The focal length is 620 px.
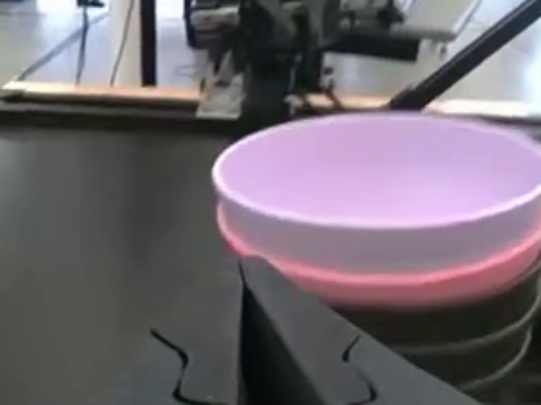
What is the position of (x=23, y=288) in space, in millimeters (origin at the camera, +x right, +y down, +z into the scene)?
(-180, 63, 432)

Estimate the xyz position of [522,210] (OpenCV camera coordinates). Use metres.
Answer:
(0.097, 0.003, 0.256)

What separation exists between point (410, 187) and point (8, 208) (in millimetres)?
362

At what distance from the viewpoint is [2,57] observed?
426.8 centimetres

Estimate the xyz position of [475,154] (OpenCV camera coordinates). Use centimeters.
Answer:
(10.4, -2.5, 33.6)

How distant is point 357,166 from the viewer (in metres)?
0.367

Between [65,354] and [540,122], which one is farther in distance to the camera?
[540,122]

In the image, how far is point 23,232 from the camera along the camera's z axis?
500 millimetres

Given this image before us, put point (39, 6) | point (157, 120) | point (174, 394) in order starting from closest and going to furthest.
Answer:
point (174, 394), point (157, 120), point (39, 6)

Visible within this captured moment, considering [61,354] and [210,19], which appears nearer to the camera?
[61,354]

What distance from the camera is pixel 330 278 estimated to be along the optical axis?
25.6 cm

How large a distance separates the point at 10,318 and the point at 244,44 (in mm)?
309

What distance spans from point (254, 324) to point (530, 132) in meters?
0.762

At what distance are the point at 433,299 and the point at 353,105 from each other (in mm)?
572

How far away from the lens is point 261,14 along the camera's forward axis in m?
0.517

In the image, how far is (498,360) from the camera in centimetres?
27.4

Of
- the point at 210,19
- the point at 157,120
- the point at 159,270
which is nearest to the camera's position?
the point at 159,270

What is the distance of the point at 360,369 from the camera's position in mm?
69

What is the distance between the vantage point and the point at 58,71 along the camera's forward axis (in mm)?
3911

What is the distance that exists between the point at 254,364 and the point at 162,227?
447mm

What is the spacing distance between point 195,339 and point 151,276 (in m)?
0.395

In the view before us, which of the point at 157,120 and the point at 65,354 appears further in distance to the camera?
the point at 157,120

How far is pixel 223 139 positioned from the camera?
0.724 metres
